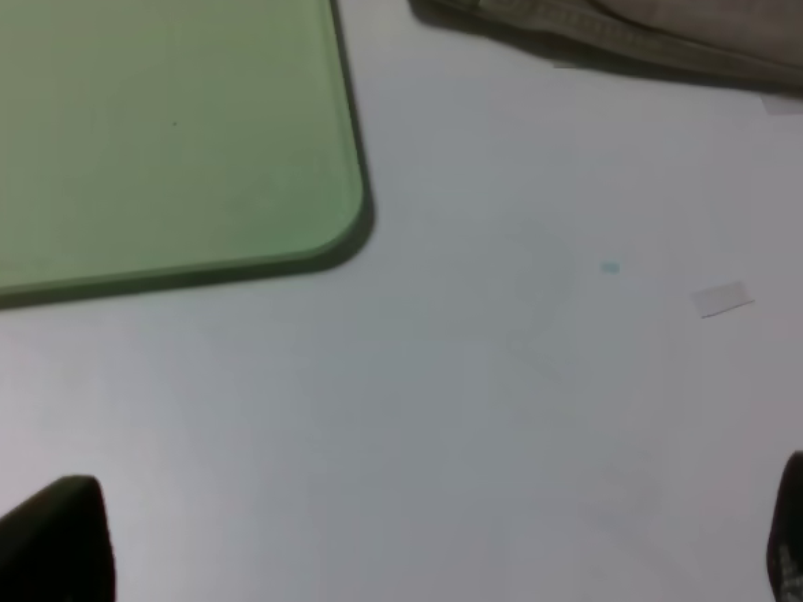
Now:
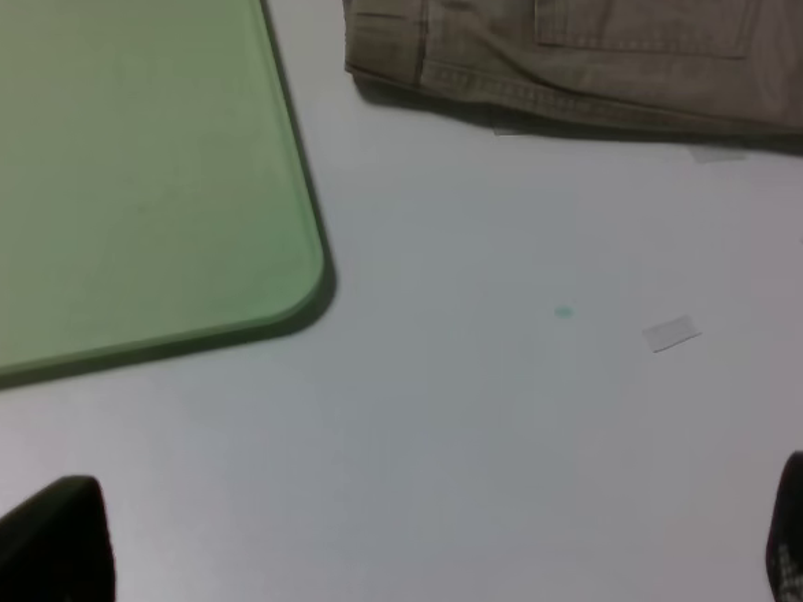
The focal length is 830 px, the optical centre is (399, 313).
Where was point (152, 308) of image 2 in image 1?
[183, 233]
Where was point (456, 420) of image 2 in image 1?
[488, 374]
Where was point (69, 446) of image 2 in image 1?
[93, 370]
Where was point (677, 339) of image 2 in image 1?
[727, 306]
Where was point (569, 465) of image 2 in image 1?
[601, 429]
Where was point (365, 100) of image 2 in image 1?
[418, 19]
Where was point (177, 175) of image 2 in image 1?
[214, 91]
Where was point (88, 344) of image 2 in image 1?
[116, 266]
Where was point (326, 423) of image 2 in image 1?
[354, 366]
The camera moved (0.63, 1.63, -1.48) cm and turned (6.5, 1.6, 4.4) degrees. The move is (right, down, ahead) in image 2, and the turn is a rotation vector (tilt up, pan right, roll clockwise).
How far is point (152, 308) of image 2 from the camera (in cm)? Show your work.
Match in image 1: (183, 233)
Lens distortion: small
Corrected for the turn = (183, 233) rotated by (-6.5, -1.6, -4.4) degrees = (157, 345)
Parallax in y = 345 - 308 = 37 px
Pixels from centre = 345 - 313 = 32 px
Depth = (focal length * move down - pixels from centre * move ahead) / parallax = (830 * 1.63 - 32 * (-1.48)) / 37 = (1352.9 - (-47.36)) / 37 = 1400.26 / 37 = 37.8 cm
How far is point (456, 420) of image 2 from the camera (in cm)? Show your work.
Match in image 1: (488, 374)
Lens distortion: small
Corrected for the turn = (488, 374) rotated by (-6.5, -1.6, -4.4) degrees = (474, 463)
Parallax in y = 463 - 420 = 43 px
Pixels from centre = 463 - 313 = 150 px
Depth = (focal length * move down - pixels from centre * move ahead) / parallax = (830 * 1.63 - 150 * (-1.48)) / 43 = (1352.9 - (-222)) / 43 = 1574.9 / 43 = 36.6 cm
